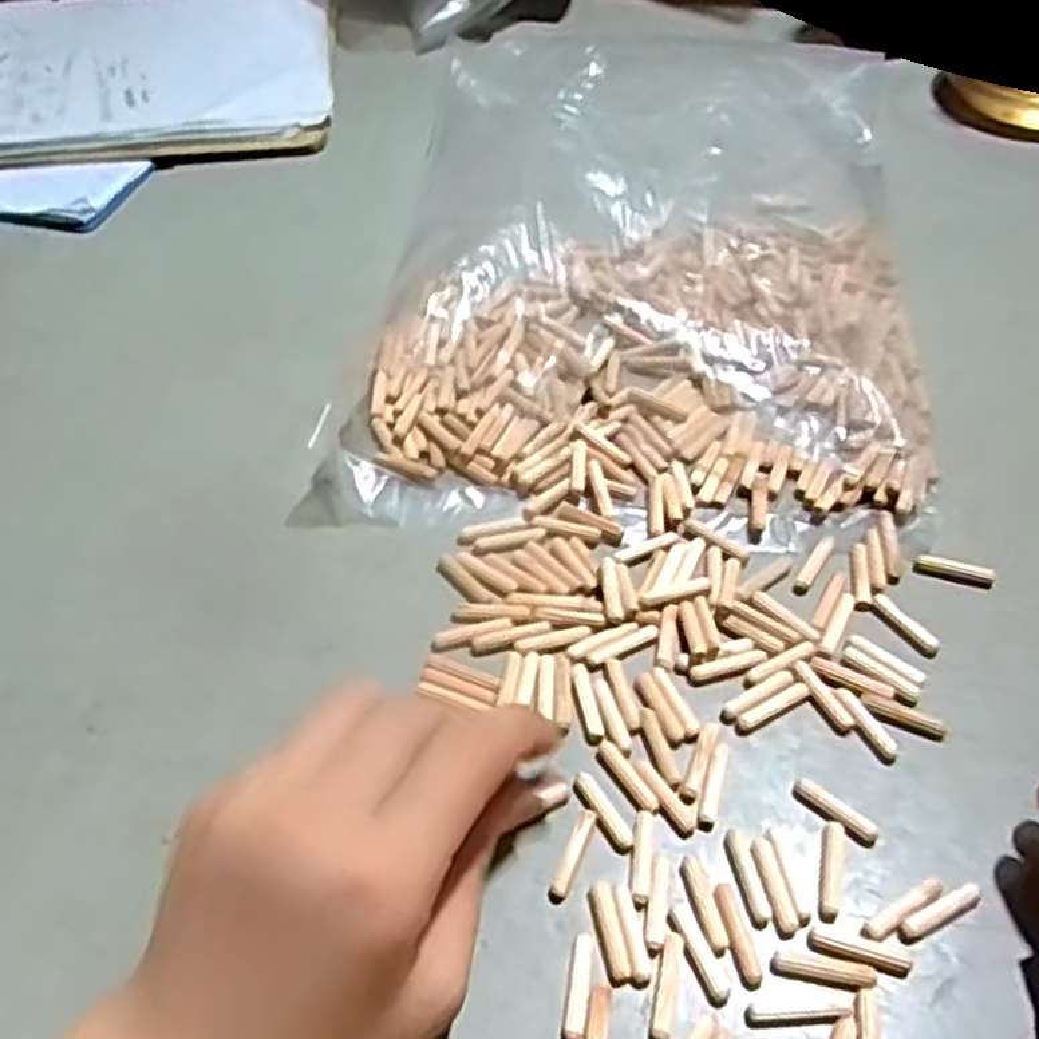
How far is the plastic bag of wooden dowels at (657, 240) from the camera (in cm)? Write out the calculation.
Edges: (312, 474), (935, 474)
True span ≈ 31.2 cm
Span in pixels = 935 − 312 = 623 px
Focal length ≈ 1000 px
Depth = focal length × true span ÷ span in pixels = 1000 × 31.2 ÷ 623 = 50.1 cm
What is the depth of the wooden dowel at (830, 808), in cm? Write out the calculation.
Edges: (793, 782), (877, 840)
True span ≈ 3.3 cm
Span in pixels = √((877 − 793)² + (840 − 782)²) = 102 px
Depth = focal length × true span ÷ span in pixels = 1000 × 3.3 ÷ 102 = 32.4 cm
